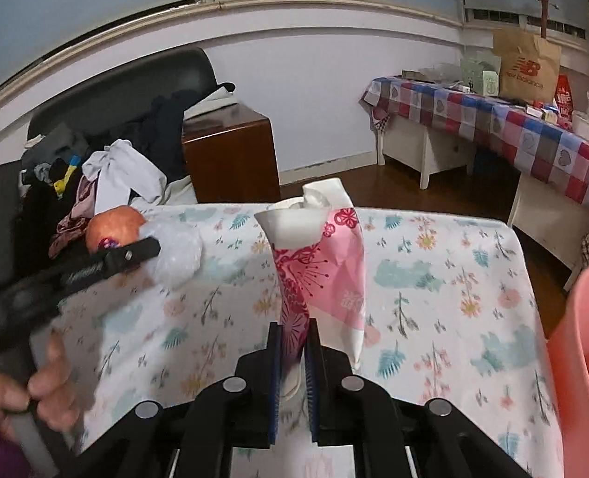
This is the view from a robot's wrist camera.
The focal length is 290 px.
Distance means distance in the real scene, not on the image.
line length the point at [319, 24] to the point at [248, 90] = 0.47 meters
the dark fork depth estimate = no dark fork in view
